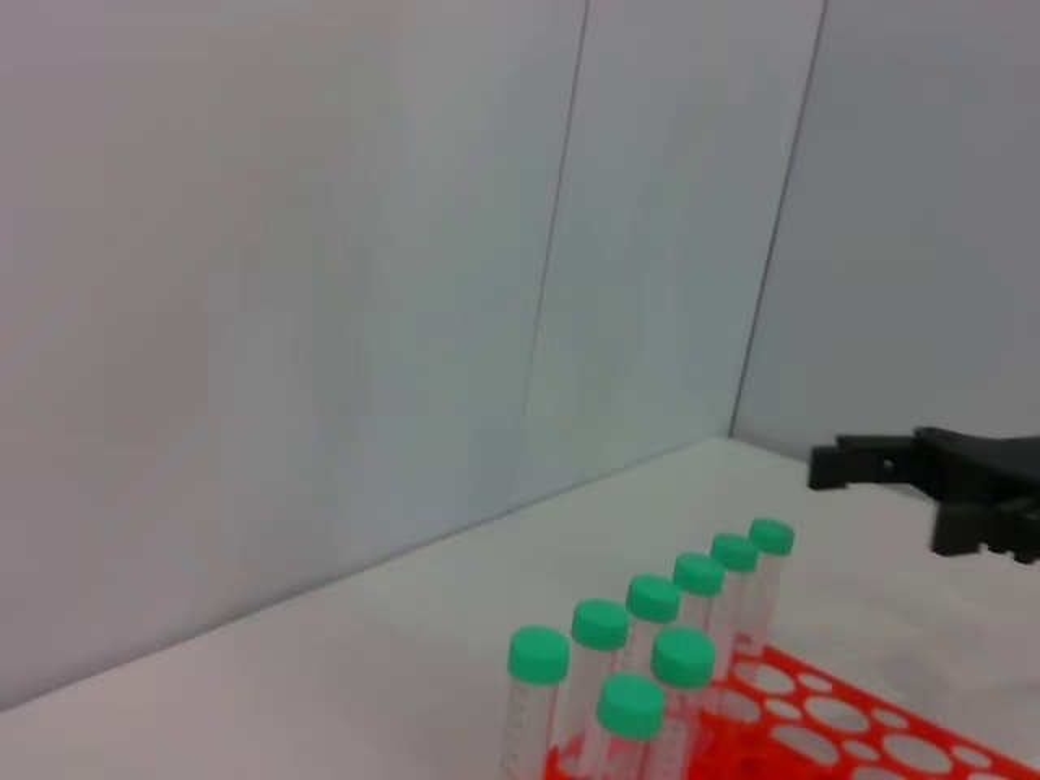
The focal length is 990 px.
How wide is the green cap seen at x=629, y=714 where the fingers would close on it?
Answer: Approx. 1.9 centimetres.
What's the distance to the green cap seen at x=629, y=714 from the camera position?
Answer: Approx. 30.1 centimetres.
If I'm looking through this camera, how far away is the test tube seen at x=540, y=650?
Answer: Approx. 32.2 centimetres.
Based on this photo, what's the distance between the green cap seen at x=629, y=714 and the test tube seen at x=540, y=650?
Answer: Approx. 3.6 centimetres.
